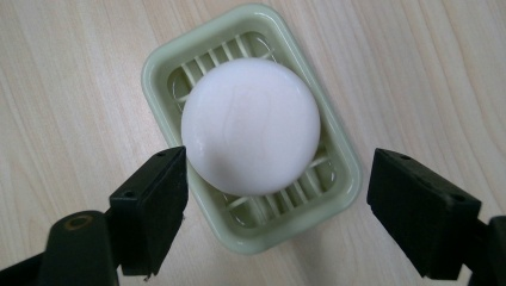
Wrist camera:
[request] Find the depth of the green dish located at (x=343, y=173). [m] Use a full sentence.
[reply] The green dish located at (x=343, y=173) is at a depth of 0.139m.
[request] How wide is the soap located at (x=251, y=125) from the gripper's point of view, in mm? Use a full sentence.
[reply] The real width of the soap located at (x=251, y=125) is roughly 62mm.
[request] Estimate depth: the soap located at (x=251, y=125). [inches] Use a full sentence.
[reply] The distance from the camera to the soap located at (x=251, y=125) is 4.4in.
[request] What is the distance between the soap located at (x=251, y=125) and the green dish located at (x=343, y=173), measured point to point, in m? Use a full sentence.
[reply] In the real scene, the soap located at (x=251, y=125) and the green dish located at (x=343, y=173) are separated by 0.061m, point to point.
